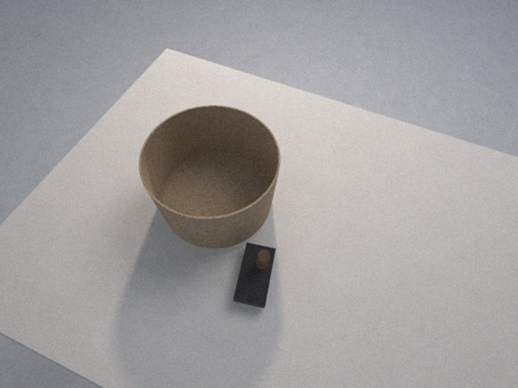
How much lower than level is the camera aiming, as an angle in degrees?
60
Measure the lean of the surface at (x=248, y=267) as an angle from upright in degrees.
90
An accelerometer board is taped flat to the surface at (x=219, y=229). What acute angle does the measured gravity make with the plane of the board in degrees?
1
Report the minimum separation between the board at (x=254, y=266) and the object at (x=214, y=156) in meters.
0.009
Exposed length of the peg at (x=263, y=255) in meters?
0.034
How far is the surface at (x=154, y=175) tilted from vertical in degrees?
1
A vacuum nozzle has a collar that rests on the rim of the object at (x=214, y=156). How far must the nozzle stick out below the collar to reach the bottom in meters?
0.095
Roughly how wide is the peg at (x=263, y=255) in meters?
0.015
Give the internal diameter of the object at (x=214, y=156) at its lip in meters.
0.164
